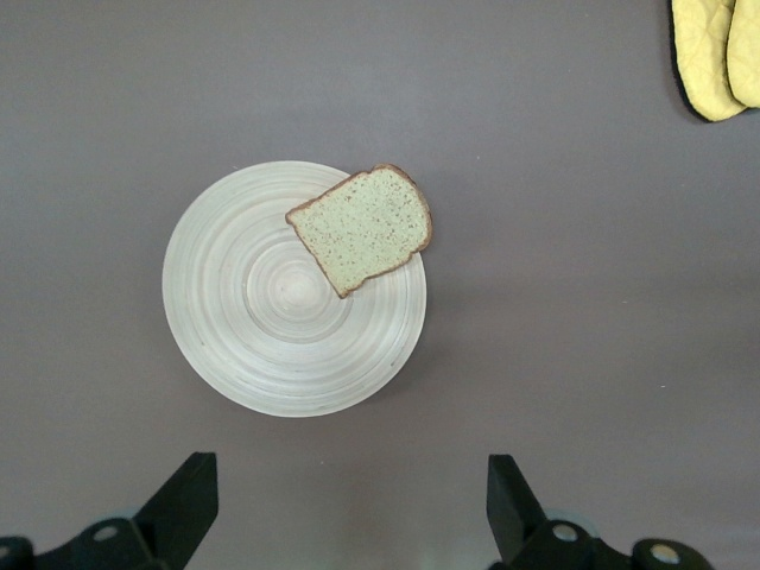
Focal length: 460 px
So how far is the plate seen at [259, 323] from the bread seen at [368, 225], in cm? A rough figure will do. ~19 centimeters
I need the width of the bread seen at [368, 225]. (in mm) ~141 millimeters
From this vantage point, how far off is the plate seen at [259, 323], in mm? ~559 millimeters
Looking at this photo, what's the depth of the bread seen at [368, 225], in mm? ~494 millimeters
